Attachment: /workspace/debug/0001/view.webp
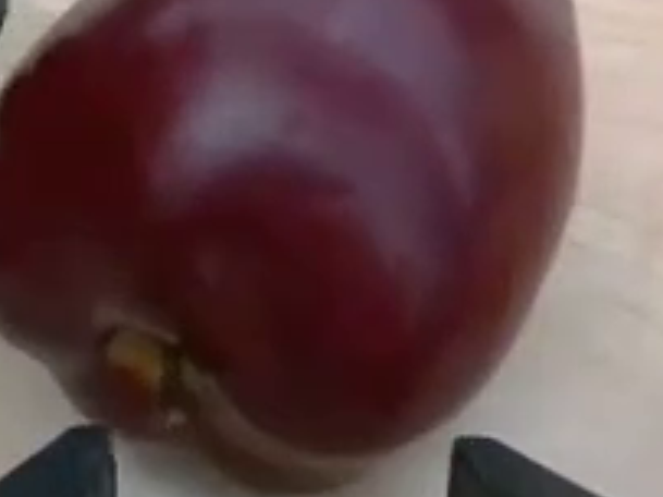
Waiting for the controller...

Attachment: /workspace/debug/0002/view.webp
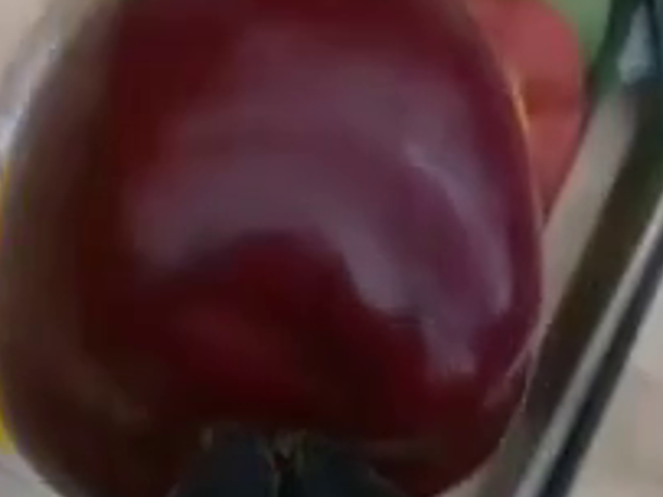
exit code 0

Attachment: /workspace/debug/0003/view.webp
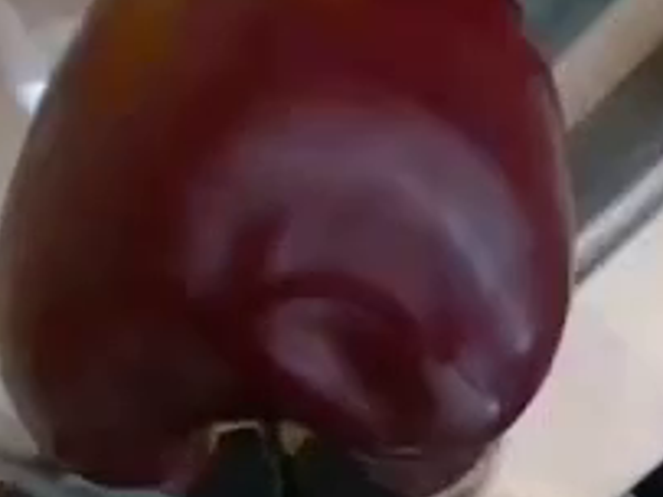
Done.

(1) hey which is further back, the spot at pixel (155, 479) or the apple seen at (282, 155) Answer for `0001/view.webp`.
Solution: spot at pixel (155, 479)
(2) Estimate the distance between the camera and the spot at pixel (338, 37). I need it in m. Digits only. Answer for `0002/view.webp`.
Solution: 0.118
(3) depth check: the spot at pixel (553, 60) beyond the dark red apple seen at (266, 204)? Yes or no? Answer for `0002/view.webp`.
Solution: Yes.
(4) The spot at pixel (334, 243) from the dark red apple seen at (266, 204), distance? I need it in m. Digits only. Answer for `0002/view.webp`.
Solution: 0.008
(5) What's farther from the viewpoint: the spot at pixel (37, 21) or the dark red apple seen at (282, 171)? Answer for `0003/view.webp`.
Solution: spot at pixel (37, 21)
